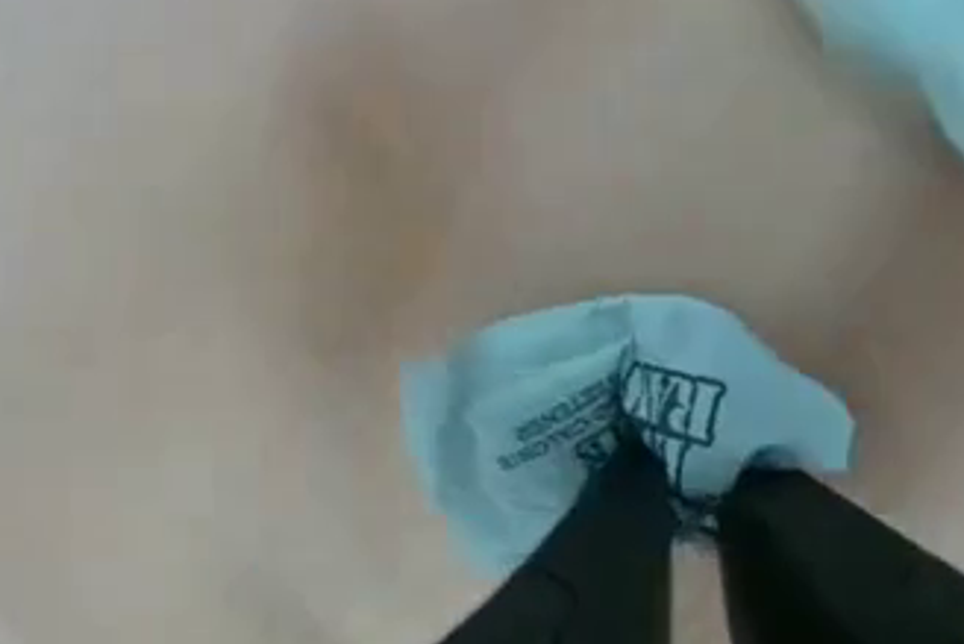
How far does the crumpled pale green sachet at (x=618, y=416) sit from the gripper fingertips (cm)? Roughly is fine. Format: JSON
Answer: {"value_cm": 1}
